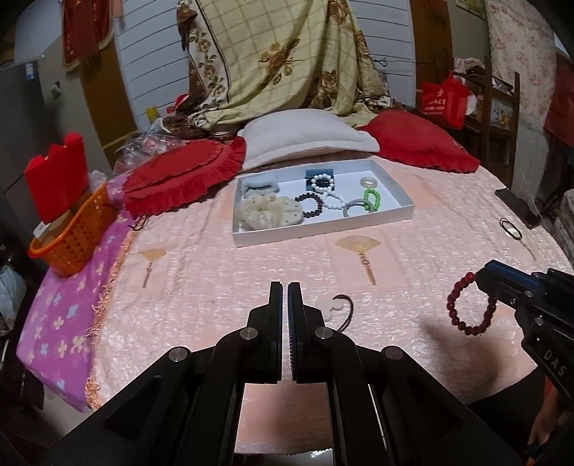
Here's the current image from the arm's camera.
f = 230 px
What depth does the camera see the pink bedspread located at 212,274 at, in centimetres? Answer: 34.8
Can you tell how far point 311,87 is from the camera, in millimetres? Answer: 949
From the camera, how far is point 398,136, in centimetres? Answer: 57.8
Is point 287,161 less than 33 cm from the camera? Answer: no
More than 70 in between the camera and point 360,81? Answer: no
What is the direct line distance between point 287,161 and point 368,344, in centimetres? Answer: 52.5
